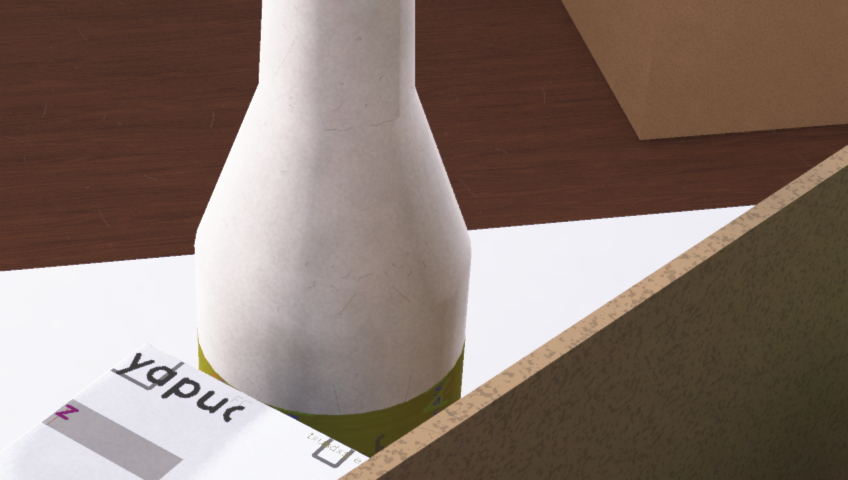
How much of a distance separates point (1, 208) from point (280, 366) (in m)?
1.349

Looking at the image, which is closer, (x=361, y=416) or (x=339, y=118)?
(x=339, y=118)

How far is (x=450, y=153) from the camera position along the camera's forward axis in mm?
1779

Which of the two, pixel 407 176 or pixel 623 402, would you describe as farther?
pixel 407 176

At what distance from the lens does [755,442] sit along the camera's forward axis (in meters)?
0.394

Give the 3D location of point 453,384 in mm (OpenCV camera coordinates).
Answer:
(7, 32, 394)

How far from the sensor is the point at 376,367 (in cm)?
37.0

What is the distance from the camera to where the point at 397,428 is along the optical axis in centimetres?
38.3

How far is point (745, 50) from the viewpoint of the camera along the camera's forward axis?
5.809 ft

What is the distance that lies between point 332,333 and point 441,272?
0.088 feet

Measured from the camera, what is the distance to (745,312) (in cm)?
35.8

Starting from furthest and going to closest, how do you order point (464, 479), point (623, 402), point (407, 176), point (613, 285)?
point (613, 285), point (407, 176), point (623, 402), point (464, 479)

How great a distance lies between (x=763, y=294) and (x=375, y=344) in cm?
8.0

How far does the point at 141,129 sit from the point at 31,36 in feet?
0.741

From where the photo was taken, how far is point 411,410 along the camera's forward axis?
383mm

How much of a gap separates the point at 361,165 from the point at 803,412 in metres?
0.126

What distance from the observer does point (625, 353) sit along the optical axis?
1.072ft

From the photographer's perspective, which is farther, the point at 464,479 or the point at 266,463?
the point at 266,463

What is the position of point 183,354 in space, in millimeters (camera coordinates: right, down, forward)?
(-77, 36, 567)

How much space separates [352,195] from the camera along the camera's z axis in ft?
1.163

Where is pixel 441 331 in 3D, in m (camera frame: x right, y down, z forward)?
(0.004, 0.019, 0.377)

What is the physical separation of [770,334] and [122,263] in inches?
11.42

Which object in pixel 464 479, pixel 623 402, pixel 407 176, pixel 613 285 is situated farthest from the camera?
pixel 613 285
